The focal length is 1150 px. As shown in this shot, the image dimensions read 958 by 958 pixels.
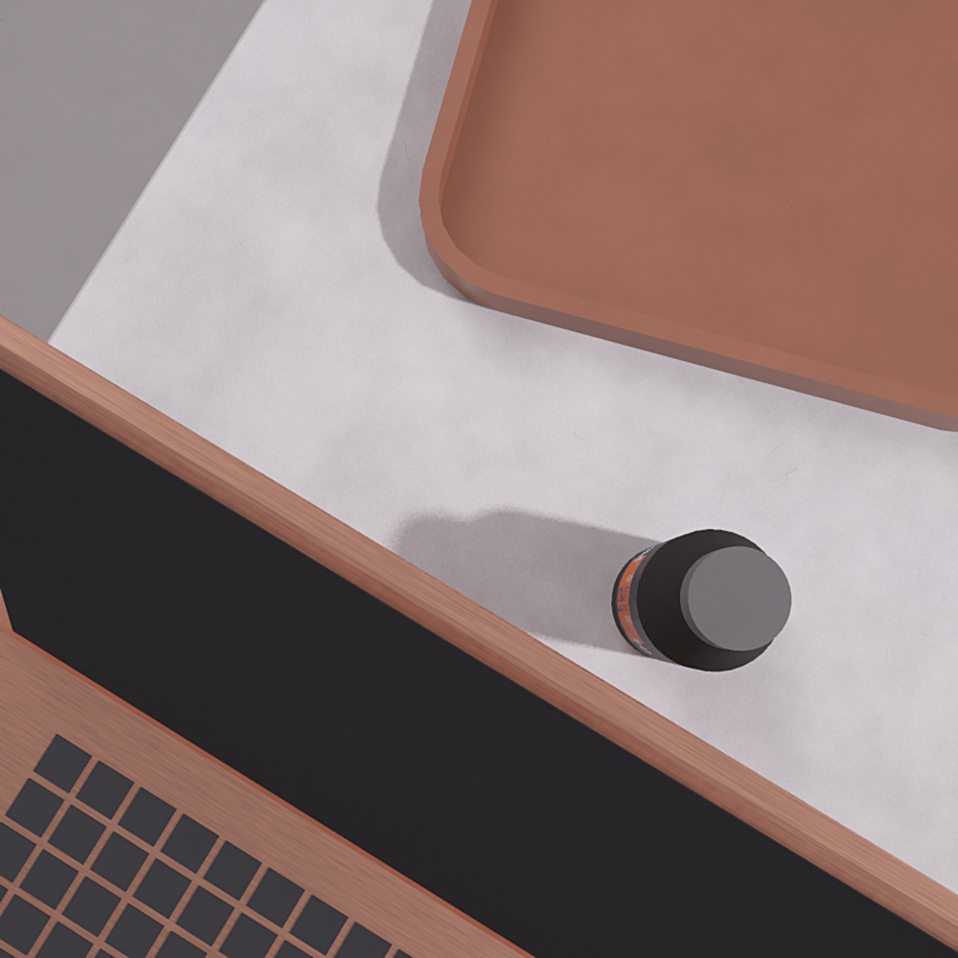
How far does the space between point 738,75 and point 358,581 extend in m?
0.319

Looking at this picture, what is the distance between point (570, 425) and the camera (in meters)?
0.464

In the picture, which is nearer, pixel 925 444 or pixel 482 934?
pixel 482 934

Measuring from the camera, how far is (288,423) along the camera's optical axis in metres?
0.464

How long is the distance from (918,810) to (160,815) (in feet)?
0.951

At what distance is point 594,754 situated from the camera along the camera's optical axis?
0.876 feet

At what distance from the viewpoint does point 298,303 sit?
470 mm

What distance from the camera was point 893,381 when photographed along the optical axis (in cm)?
44.2

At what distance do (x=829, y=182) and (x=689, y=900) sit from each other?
30.0 centimetres

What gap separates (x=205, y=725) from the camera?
403 millimetres

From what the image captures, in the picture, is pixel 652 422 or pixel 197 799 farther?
pixel 652 422

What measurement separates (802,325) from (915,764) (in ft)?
0.585

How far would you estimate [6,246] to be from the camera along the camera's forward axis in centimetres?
115.8

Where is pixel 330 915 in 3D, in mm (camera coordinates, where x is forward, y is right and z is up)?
(429, -55, -162)

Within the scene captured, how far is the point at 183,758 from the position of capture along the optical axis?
0.437 meters

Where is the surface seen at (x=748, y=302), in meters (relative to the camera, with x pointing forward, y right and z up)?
(0.467, 0.109, 0.071)

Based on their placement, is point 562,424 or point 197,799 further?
point 562,424
